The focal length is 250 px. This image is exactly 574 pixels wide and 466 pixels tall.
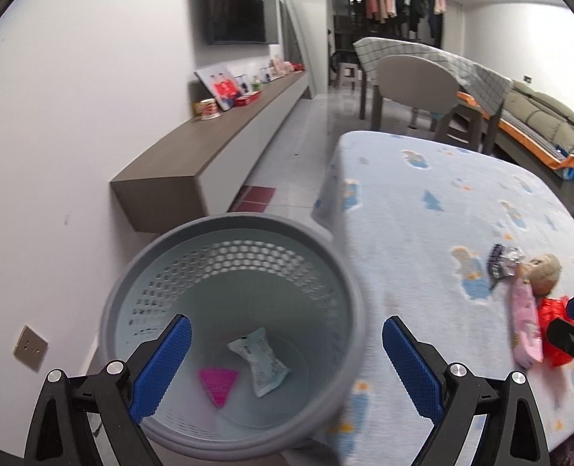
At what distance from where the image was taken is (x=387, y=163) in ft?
1.420

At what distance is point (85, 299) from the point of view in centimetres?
50.4

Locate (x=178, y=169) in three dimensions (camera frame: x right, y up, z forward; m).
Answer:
(-0.280, 0.169, 0.579)

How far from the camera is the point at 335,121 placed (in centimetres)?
204.9

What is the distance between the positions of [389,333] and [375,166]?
0.379 metres

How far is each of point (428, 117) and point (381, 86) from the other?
2.032 m

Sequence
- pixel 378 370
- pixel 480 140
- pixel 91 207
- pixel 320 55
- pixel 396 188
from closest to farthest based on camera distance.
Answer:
pixel 378 370, pixel 396 188, pixel 91 207, pixel 480 140, pixel 320 55

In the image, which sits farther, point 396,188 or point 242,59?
point 242,59

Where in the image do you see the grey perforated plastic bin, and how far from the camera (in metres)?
(231, 334), 0.401 metres

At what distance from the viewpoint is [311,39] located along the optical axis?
2.494 meters

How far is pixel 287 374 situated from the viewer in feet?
1.212

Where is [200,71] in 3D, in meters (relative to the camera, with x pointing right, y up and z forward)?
(-0.386, 0.740, 0.890)

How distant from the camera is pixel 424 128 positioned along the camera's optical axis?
202.9 centimetres

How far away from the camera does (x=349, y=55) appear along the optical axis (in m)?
3.384

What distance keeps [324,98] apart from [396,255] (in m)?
3.221

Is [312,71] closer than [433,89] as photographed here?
No

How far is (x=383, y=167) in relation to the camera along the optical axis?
1.378 ft

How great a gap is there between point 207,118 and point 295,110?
1695 mm
